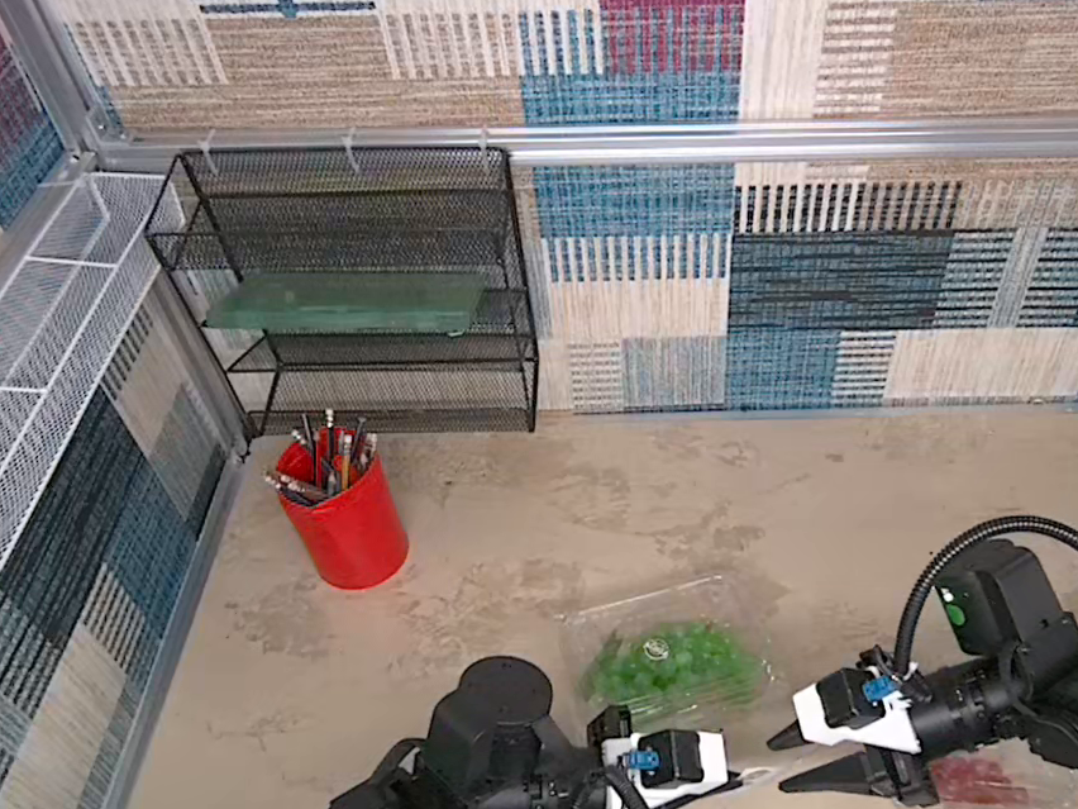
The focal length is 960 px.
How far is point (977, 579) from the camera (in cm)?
60.3
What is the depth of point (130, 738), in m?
1.014
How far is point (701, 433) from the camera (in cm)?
121.7
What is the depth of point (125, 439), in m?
1.029
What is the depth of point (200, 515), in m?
1.190
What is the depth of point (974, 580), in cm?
60.6
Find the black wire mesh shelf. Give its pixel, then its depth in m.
(323, 281), 1.092 m
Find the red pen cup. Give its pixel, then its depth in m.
(337, 495), 0.971 m
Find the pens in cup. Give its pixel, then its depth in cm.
(327, 462), 100.8 cm
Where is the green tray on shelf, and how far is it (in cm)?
(280, 303), 100.0 cm
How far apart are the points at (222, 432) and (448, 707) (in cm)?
83.2
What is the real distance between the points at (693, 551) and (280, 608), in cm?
46.3
